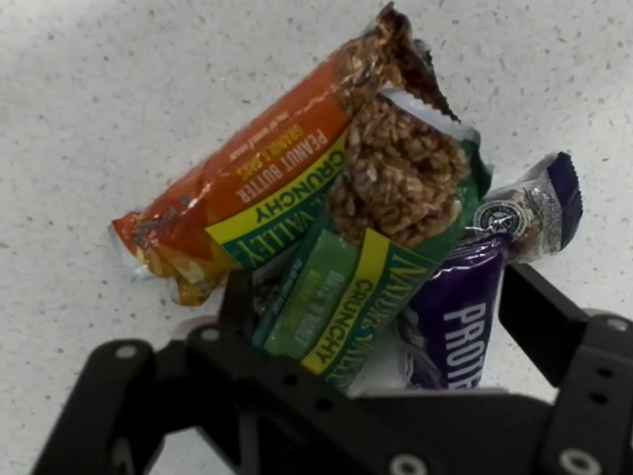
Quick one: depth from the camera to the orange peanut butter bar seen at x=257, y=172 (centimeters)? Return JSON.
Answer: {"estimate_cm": 15.5}
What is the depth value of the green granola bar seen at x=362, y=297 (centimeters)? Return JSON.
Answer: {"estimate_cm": 15.4}
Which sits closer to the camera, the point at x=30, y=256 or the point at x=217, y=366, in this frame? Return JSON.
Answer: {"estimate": "point at x=217, y=366"}
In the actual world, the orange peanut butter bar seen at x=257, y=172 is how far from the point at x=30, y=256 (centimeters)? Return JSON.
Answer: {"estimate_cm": 9.6}
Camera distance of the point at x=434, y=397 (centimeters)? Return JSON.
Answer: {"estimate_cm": 9.5}
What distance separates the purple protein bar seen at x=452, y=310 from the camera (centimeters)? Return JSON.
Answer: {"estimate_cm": 18.4}
